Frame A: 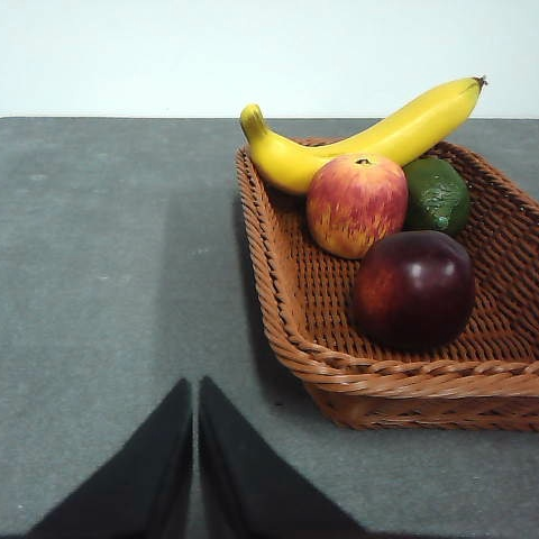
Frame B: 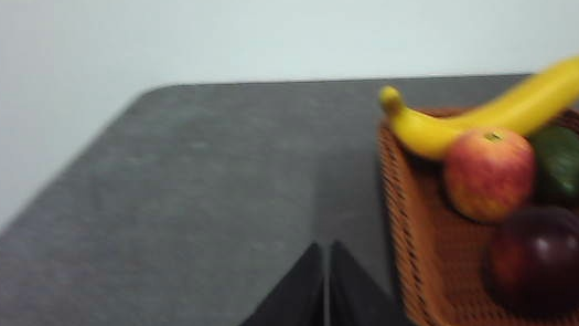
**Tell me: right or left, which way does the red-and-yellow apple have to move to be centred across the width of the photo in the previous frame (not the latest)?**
Left.

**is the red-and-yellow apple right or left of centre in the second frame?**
Right.

